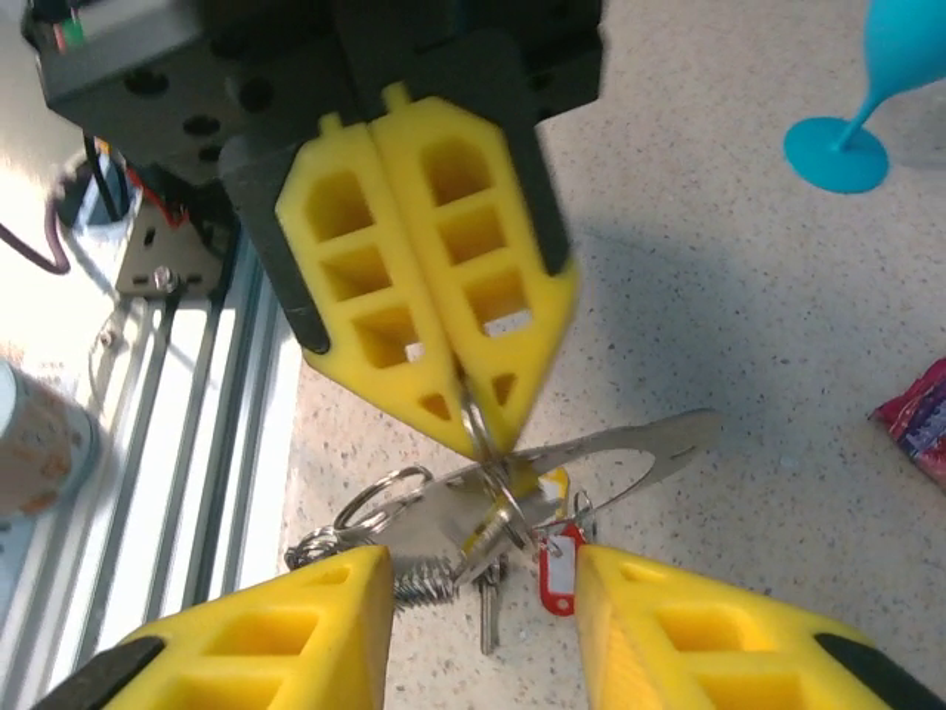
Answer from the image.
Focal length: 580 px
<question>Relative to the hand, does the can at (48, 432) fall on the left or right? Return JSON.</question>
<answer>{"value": "left"}</answer>
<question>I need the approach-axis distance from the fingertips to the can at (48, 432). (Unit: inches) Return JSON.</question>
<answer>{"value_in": 6.9}</answer>
